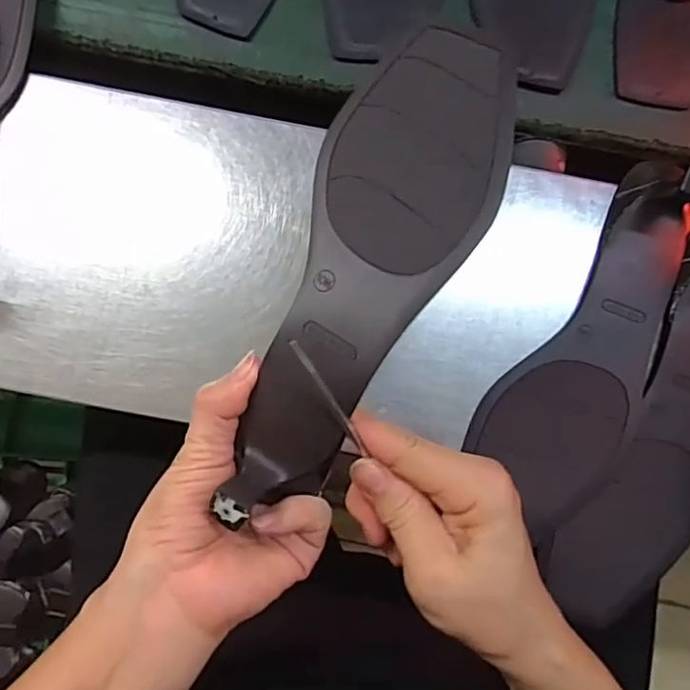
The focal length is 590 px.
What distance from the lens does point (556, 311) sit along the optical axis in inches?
14.50

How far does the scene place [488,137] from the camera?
0.258m

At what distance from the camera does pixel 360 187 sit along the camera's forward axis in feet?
0.878

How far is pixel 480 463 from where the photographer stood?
26.7 cm

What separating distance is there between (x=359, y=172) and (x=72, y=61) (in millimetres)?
246

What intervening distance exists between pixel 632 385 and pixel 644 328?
0.036 m

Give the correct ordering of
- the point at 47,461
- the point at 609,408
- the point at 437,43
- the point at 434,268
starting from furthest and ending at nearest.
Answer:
the point at 47,461, the point at 609,408, the point at 437,43, the point at 434,268

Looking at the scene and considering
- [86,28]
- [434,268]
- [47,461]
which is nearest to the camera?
[434,268]

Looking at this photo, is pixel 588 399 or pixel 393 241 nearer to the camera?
pixel 393 241

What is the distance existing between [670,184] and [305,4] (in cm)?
26.4

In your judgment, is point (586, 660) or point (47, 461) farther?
point (47, 461)

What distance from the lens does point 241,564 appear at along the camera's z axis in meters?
0.264

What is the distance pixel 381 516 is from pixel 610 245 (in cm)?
22.4

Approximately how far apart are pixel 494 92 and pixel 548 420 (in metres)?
0.195

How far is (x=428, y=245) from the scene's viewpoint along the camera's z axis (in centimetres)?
25.2

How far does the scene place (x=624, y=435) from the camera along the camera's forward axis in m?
0.357

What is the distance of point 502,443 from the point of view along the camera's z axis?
0.359m

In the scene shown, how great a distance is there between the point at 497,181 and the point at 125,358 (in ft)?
0.788

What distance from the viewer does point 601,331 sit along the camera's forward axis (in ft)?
1.179

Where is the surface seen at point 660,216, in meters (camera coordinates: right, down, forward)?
(0.197, -0.081, 0.368)

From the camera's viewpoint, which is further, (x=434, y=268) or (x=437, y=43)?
(x=437, y=43)

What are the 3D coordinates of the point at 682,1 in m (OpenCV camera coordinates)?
(0.234, -0.238, 0.403)

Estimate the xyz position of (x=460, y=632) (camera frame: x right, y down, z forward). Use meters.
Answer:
(0.050, 0.124, 0.259)
